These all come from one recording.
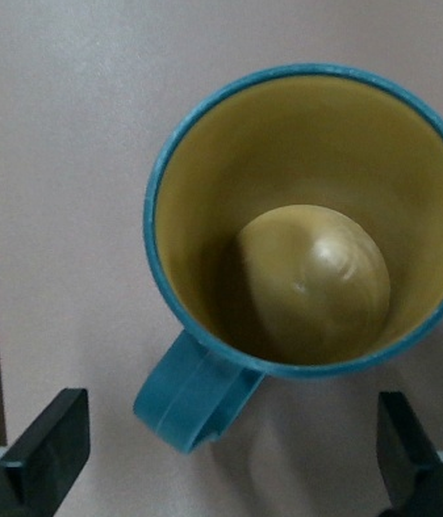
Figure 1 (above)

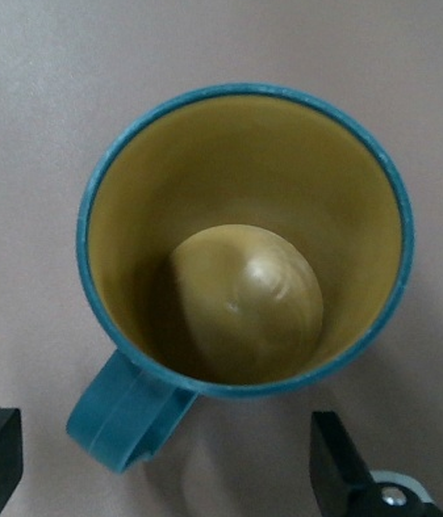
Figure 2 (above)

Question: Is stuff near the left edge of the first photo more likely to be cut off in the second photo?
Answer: Yes.

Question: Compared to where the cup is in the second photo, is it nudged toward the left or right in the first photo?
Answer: Right.

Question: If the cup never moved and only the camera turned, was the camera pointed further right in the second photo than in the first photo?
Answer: Yes.

